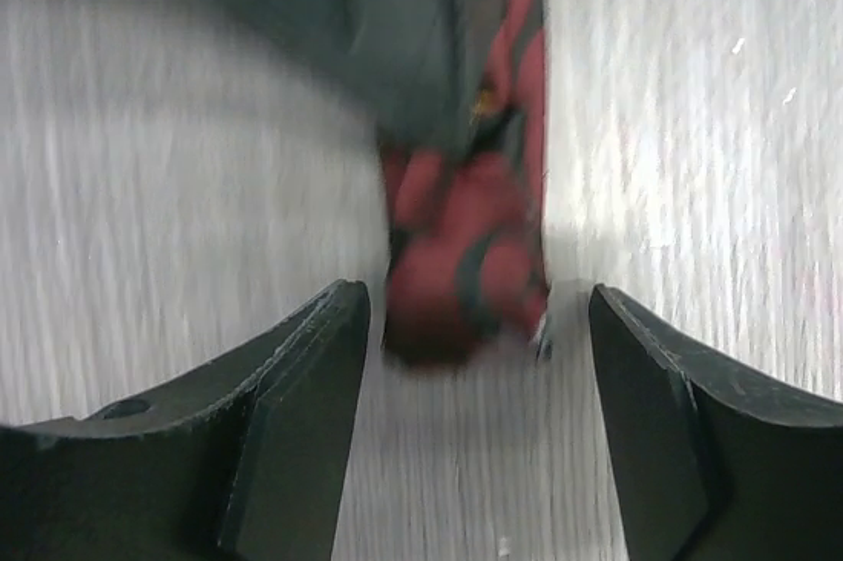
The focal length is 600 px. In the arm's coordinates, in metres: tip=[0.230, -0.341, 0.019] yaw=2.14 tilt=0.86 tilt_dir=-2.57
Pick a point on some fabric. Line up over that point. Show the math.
Fabric: pixel (468, 284)
Going straight down, the gripper lands at: (478, 299)
Offset right in the picture ≈ -0.002 m
Offset up in the picture ≈ 0.004 m
Picture right, in the arm's axes = (cos(yaw), sin(yaw)) = (cos(2.14), sin(2.14)) = (-0.539, 0.842)
Picture up, in the arm's axes = (-sin(yaw), cos(yaw)) = (-0.842, -0.539)
Move = offset right × picture right + offset up × picture up = -0.002 × (-0.539, 0.842) + 0.004 × (-0.842, -0.539) = (-0.002, -0.004) m
Goal = tip + move = (0.230, -0.341) + (-0.002, -0.004) = (0.228, -0.345) m
Length of the move = √((-0.002)² + (-0.004)²) = 0.004 m
Lined up before the move (within 0.02 m)? 0.004 < 0.02, so yes
